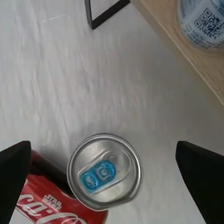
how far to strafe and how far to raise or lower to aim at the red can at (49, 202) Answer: 4.5 centimetres left and 10.2 centimetres down, roughly.
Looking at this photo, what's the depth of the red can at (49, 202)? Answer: Looks like 20.8 centimetres.
